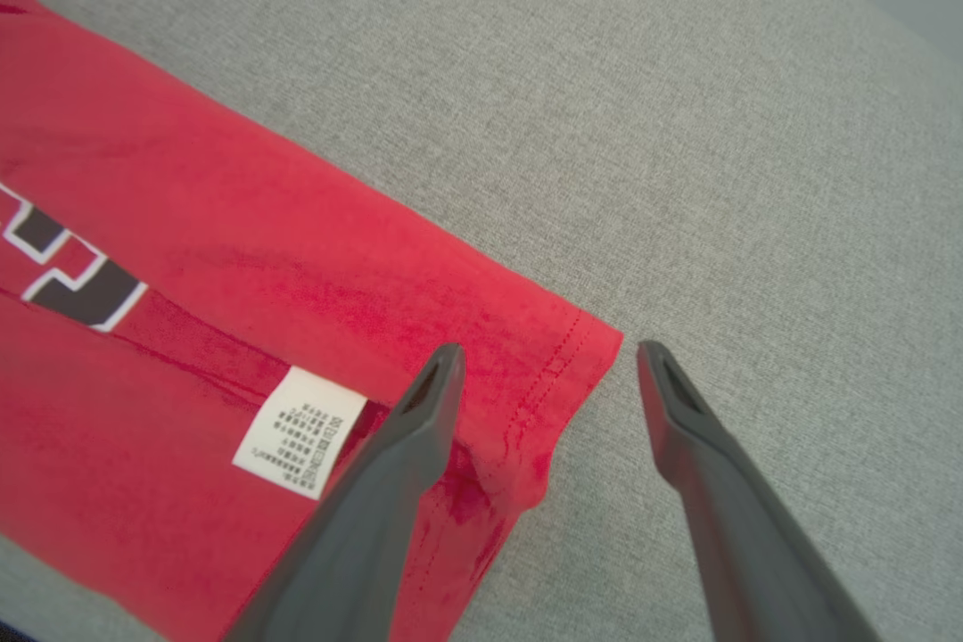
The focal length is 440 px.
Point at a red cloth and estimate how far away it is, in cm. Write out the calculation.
Position in the image: (301, 275)
Edges: (68, 574), (307, 151)
Size in the image = √((307 - 68)² + (574 - 151)²) = 486 px
Physical size ≈ 14.4 cm
Depth = focal length × physical size / size in the image = 440 × 14.4 / 486 = 13.0 cm
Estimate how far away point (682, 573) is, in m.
0.154
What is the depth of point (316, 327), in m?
0.131
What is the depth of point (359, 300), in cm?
13.5
